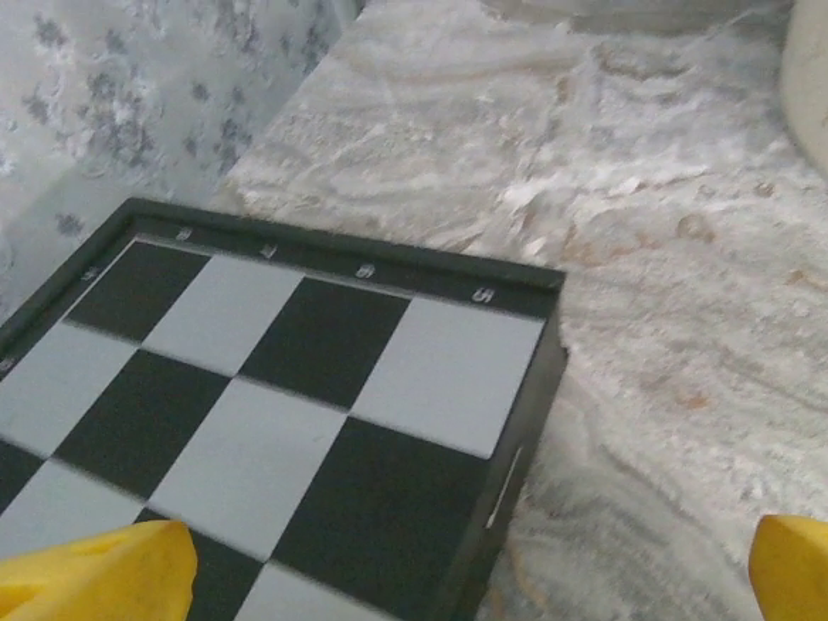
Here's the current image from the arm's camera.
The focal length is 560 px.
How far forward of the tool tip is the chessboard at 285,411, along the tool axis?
~57 mm

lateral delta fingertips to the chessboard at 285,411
left by 49 mm

